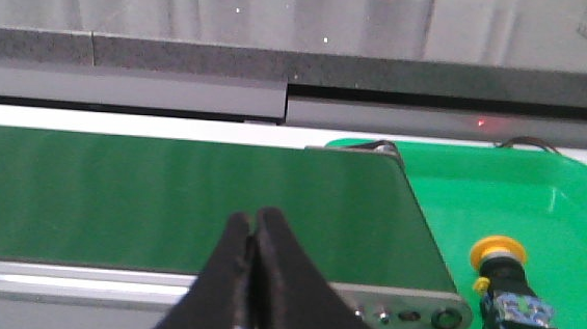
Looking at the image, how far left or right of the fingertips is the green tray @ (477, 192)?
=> right by 0.216 m
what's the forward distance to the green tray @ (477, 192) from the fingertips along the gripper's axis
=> approx. 0.334 m
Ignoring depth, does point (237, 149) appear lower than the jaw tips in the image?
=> no
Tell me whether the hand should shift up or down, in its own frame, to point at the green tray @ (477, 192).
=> down
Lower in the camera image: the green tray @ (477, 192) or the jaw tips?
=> the jaw tips
